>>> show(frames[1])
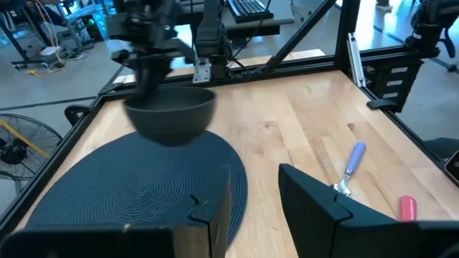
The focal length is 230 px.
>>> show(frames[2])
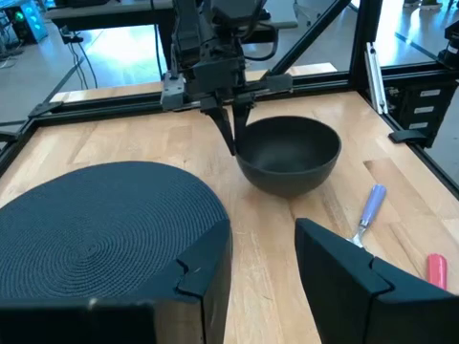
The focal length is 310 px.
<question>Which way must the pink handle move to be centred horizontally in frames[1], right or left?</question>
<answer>left</answer>
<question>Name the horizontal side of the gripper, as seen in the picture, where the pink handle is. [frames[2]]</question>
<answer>right</answer>
